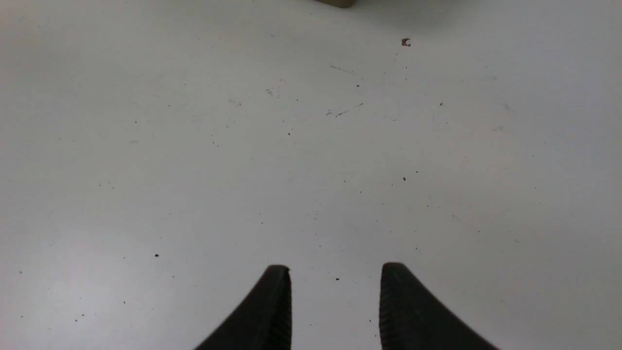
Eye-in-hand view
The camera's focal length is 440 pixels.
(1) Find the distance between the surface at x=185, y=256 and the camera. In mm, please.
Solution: 291 millimetres
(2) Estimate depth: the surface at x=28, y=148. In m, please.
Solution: 0.340 metres
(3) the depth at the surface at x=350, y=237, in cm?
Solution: 29.4 centimetres
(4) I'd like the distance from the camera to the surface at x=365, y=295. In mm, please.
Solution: 274 millimetres
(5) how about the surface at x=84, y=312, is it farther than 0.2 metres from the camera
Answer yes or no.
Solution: yes
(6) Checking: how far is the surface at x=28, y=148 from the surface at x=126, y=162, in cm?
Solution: 8.1 centimetres
